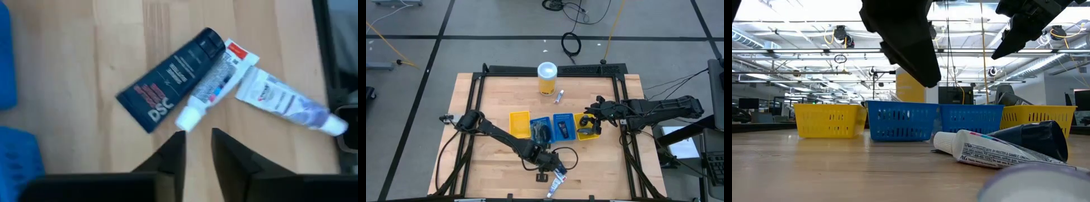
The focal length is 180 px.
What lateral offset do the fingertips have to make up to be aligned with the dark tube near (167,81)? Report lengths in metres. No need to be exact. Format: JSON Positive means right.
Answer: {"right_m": -0.02}
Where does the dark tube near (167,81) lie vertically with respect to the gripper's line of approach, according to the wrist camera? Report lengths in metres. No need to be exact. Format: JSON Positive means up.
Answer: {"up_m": 0.02}
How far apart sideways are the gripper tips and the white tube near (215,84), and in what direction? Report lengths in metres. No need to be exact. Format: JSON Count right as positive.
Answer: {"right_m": 0.02}
